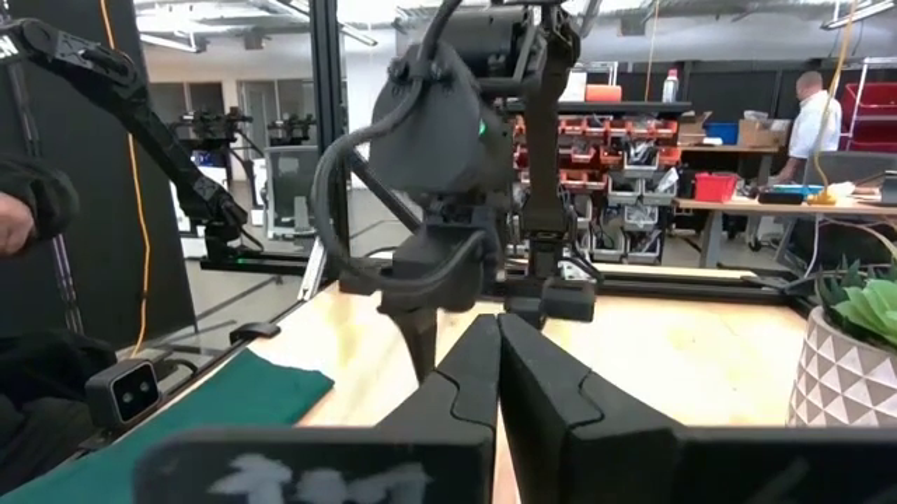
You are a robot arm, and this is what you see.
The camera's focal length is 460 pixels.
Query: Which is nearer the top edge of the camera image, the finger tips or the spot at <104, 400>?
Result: The finger tips
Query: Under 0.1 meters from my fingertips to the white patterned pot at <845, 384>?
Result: No
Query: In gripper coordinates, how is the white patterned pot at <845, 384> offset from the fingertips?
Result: 0.245 meters to the right, 0.126 meters down, 0.148 meters forward
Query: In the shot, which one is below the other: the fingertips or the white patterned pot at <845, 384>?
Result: The white patterned pot at <845, 384>
